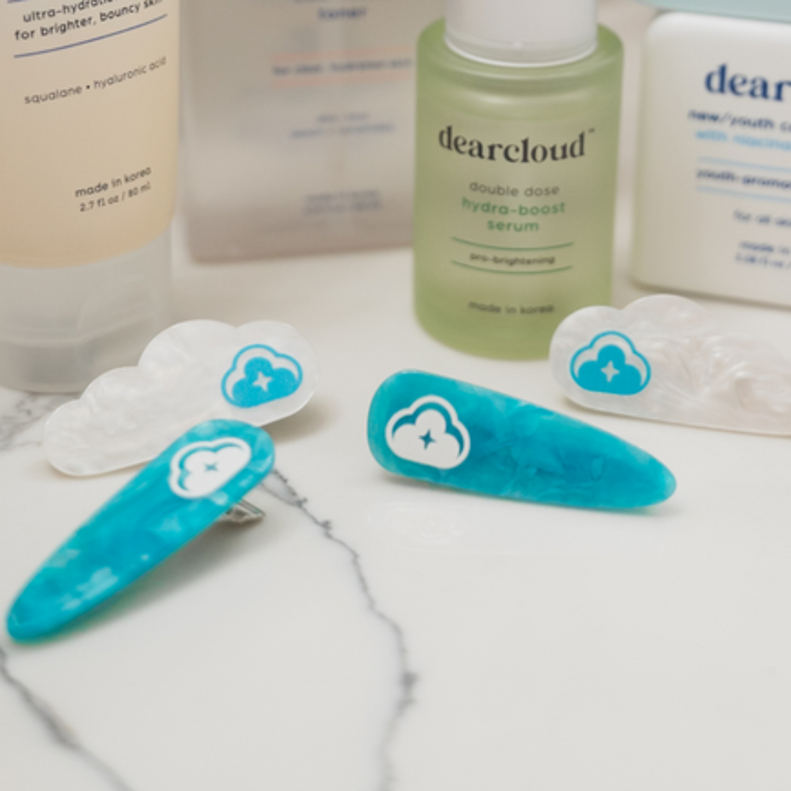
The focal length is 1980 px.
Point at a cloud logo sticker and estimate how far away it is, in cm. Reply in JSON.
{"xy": [429, 434], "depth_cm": 39.9}
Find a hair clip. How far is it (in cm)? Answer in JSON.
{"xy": [507, 447], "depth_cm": 39.9}
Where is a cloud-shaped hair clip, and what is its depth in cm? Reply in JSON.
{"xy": [183, 392], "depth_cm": 41.5}
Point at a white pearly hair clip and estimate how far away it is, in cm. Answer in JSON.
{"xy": [682, 369], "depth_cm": 42.4}
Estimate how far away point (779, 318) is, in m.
0.470
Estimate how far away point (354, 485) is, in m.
0.410
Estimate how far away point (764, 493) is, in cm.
40.7
